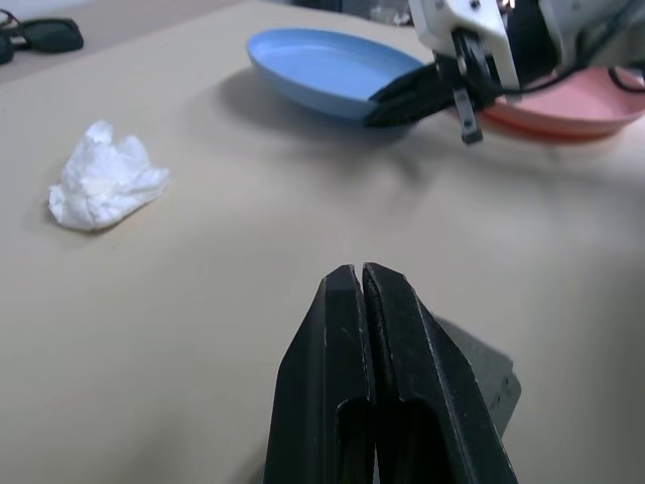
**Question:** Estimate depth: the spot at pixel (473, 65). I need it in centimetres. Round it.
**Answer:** About 23 centimetres.

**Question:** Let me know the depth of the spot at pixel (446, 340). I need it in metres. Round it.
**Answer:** About 0.07 metres.

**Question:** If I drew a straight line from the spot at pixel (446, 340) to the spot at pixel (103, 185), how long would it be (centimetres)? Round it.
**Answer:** About 24 centimetres.

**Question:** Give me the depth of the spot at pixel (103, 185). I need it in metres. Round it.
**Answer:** About 0.25 metres.

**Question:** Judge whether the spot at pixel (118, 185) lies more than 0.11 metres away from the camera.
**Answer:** Yes.

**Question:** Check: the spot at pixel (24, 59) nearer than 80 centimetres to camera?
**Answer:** Yes.

